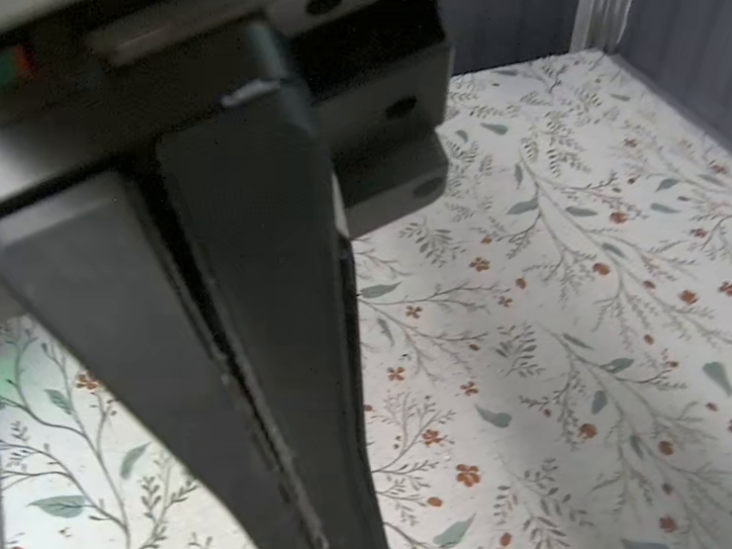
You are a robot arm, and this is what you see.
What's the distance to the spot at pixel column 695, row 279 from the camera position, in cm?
54.8 cm
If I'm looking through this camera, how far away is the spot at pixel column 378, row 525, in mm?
103 mm
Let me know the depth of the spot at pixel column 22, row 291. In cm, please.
9.0 cm
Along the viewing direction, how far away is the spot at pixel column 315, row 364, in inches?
3.7 in
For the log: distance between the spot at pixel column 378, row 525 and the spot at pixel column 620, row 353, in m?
0.436 m
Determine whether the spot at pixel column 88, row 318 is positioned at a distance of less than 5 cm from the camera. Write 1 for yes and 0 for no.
0
